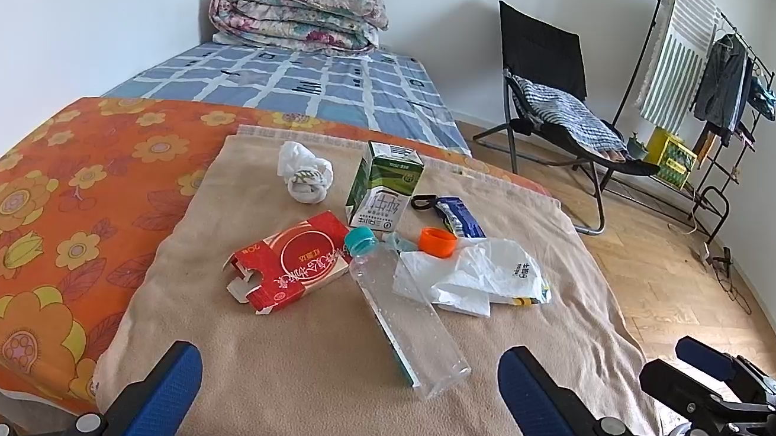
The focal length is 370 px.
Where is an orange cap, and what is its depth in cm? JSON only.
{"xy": [438, 242], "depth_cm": 42.9}
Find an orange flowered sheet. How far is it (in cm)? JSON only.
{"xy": [80, 181], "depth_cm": 45.4}
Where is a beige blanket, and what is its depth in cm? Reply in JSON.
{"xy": [303, 381], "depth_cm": 30.2}
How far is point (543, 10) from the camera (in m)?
1.491
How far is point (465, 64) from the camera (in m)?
1.759
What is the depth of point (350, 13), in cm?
122.4
